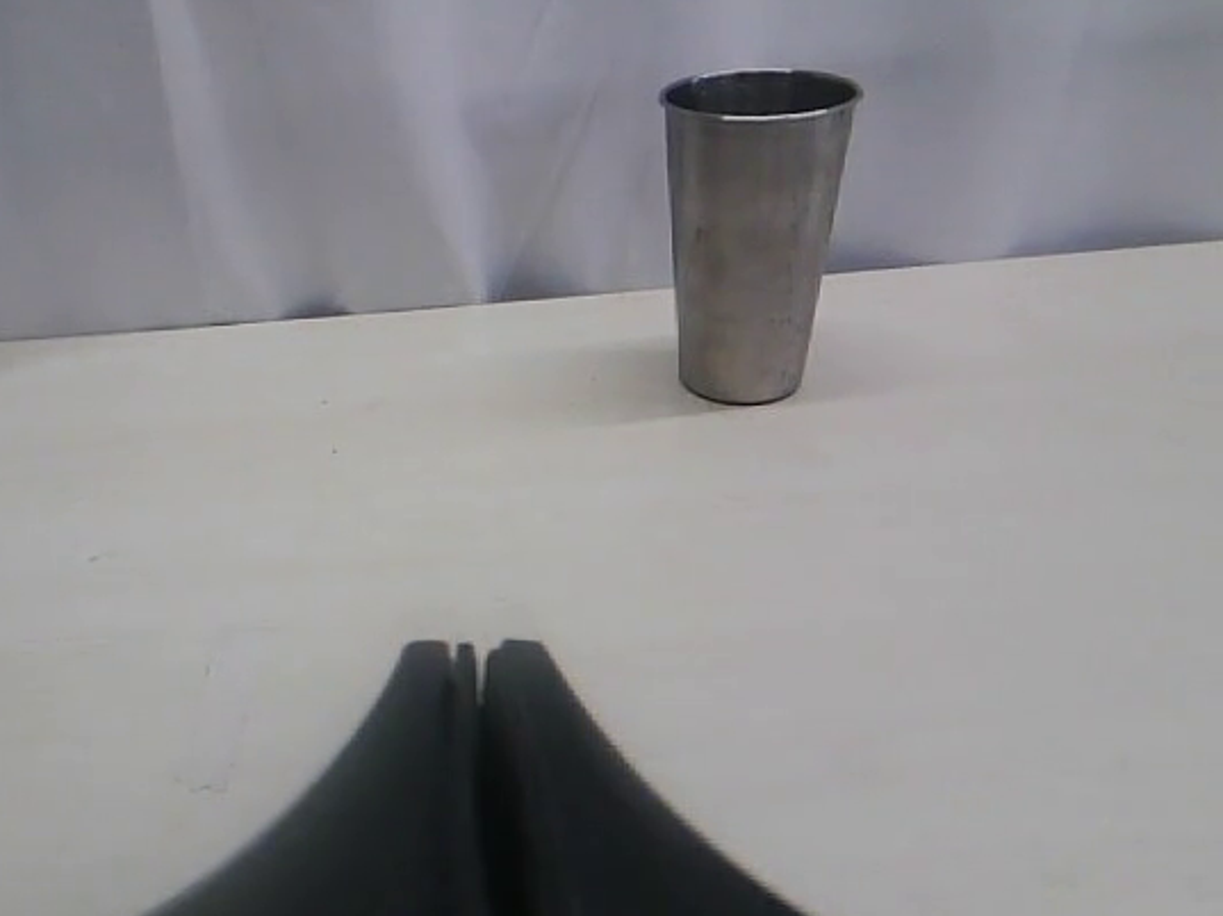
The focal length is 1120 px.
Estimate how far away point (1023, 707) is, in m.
0.369
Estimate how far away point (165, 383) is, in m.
0.611
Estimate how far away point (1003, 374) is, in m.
0.558
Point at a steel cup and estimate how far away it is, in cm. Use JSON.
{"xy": [752, 233], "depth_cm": 50.0}
